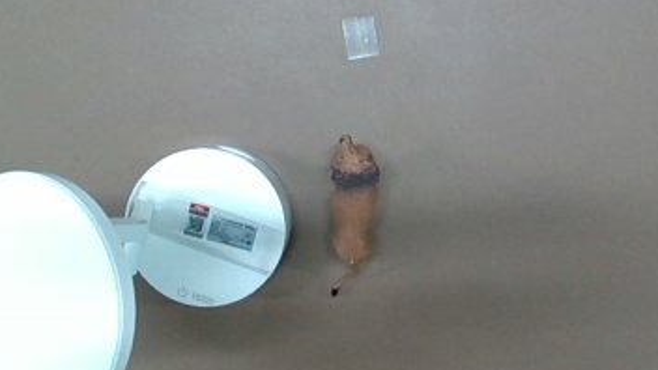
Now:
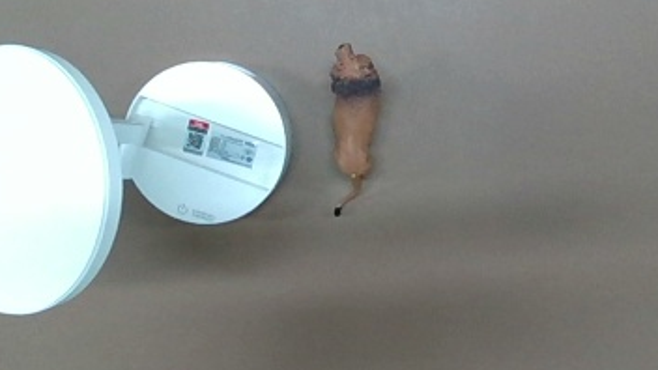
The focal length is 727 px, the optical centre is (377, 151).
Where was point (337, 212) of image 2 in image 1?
[334, 292]
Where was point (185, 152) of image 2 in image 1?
[186, 234]
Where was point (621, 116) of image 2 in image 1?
[612, 201]
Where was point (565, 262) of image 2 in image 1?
[557, 342]
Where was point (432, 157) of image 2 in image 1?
[428, 239]
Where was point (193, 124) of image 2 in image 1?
[194, 208]
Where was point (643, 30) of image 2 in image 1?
[634, 118]
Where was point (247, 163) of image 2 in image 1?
[247, 246]
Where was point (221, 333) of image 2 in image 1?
out of view
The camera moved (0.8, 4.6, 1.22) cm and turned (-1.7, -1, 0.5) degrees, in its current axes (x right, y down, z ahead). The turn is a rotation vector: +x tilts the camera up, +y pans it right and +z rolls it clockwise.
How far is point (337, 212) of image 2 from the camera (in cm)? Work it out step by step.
Same point in image 1: (334, 292)
Lens distortion: small
Corrected for the turn = (334, 292) rotated by (1.7, 1, -0.5) degrees = (348, 270)
Parallax in y = 270 - 212 = 58 px
Pixels from centre = 270 - 151 = 119 px
Depth = (focal length · move down - pixels from centre · move ahead) / parallax = (727 · 4.6 - 119 · 1.22) / 58 = (3344.2 - 145.18) / 58 = 3199.02 / 58 = 55.2 cm
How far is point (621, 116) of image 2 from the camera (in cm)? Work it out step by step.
Same point in image 1: (612, 201)
Lens distortion: small
Corrected for the turn = (612, 201) rotated by (1.7, 1, -0.5) degrees = (626, 177)
Parallax in y = 177 - 116 = 61 px
Pixels from centre = 177 - 151 = 26 px
Depth = (focal length · move down - pixels from centre · move ahead) / parallax = (727 · 4.6 - 26 · 1.22) / 61 = (3344.2 - 31.72) / 61 = 3312.48 / 61 = 54.3 cm
